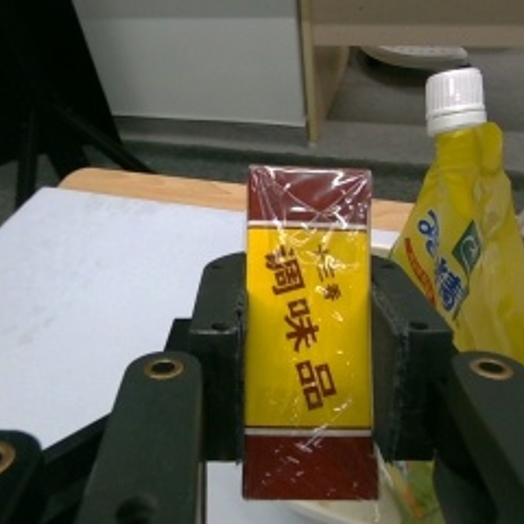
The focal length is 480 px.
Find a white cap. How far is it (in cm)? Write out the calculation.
Position in the image: (455, 86)
Edge pixels: (451, 69), (457, 128)
Span in pixels = √((457 − 451)² + (128 − 69)²) = 59 px
True span ≈ 2.2 cm
Depth = focal length × true span ÷ span in pixels = 480 × 2.2 ÷ 59 = 17.9 cm
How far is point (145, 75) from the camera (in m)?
1.514
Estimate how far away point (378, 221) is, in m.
0.440
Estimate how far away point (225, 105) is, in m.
1.532
